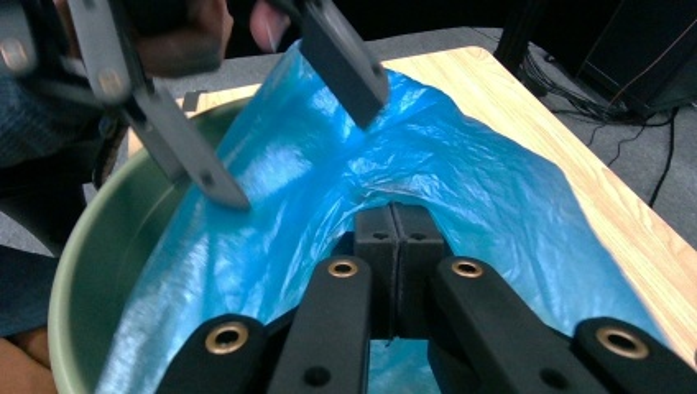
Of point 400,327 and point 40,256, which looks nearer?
point 400,327

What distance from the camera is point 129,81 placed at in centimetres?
9.6

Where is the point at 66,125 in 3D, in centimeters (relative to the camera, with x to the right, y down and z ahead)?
(-19.8, -5.0, 25.0)

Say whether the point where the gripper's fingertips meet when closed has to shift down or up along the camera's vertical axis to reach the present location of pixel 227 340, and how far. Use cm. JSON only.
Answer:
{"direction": "down", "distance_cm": 1.8}

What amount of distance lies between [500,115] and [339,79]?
1.562ft

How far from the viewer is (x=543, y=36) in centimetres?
152.8

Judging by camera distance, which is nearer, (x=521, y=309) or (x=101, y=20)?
(x=521, y=309)

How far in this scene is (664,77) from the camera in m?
1.24

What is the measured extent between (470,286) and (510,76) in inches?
24.55

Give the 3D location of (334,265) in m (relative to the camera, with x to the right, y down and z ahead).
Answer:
(-0.003, 0.015, 0.076)

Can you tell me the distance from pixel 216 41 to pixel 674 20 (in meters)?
1.56

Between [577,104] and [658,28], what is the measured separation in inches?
13.54

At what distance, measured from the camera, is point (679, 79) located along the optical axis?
125.4 cm

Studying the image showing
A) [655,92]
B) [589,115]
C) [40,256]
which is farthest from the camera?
[589,115]

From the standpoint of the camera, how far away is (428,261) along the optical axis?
8.1 centimetres

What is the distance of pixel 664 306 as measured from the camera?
35.8cm

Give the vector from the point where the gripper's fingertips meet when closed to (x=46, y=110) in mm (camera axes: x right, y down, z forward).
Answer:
(-209, -64, 124)

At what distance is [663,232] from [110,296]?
1.770 feet

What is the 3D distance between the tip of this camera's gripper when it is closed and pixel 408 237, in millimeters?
31

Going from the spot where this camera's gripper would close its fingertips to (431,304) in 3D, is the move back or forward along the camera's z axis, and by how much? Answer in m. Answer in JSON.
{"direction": "back", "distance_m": 0.034}

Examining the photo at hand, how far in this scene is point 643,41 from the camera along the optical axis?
1.24 meters

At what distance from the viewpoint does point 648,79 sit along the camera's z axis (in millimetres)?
1283

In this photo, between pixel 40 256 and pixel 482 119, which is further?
pixel 482 119

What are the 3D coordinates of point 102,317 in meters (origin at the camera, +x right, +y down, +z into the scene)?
(-0.116, 0.057, 0.167)

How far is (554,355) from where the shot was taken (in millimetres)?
50

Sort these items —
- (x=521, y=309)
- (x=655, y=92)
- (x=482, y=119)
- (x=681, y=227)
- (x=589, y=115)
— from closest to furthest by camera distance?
(x=521, y=309)
(x=482, y=119)
(x=681, y=227)
(x=655, y=92)
(x=589, y=115)

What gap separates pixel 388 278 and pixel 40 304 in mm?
451
